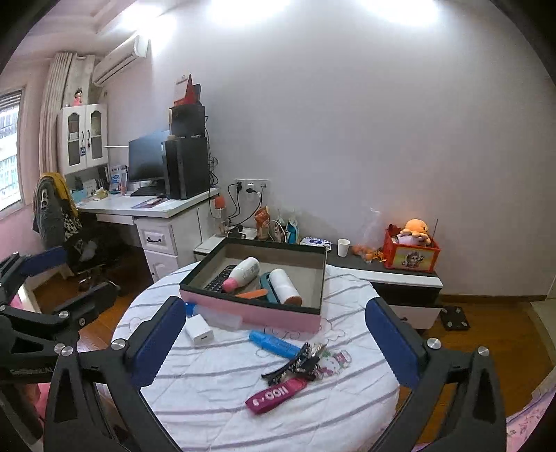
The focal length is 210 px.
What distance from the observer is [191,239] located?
1.21 meters

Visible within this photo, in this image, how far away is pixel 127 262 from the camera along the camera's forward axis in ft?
6.00

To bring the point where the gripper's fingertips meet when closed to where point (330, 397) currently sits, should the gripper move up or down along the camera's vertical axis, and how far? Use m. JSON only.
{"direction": "down", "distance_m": 0.187}

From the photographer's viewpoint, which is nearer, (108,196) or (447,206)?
(447,206)

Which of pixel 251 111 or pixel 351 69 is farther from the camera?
pixel 251 111

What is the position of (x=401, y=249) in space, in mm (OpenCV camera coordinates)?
(690, 60, 1018)

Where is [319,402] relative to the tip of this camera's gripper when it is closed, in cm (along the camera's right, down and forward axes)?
(6.1, 19.0, 9.6)

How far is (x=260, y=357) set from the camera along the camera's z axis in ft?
1.01

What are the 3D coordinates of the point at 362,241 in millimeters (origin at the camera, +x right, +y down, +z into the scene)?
(526, 22, 1200)

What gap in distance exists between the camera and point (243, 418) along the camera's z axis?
0.20 meters

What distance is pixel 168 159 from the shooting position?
1080 millimetres

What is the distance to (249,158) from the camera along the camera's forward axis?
1.30 metres

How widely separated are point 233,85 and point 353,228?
1217mm

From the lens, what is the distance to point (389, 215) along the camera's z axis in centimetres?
115.6

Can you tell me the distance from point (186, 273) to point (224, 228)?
34.32 inches

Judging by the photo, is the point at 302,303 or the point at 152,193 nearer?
the point at 302,303

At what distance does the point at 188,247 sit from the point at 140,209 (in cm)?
37.8

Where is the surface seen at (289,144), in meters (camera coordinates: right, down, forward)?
(0.091, -0.561, 1.193)

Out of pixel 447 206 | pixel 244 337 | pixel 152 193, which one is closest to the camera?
pixel 244 337

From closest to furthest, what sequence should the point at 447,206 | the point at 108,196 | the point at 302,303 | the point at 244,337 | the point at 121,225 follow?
1. the point at 244,337
2. the point at 302,303
3. the point at 447,206
4. the point at 108,196
5. the point at 121,225

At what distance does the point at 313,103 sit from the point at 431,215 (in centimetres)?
97.7

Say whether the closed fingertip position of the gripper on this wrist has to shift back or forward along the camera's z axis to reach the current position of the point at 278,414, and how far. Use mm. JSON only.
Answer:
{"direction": "forward", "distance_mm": 82}

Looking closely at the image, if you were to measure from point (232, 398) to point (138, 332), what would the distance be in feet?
0.81

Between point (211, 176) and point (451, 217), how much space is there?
5.392 feet

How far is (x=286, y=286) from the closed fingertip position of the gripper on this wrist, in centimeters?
29.1

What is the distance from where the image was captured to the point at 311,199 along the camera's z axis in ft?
4.21

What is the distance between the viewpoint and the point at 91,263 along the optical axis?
1.19 m
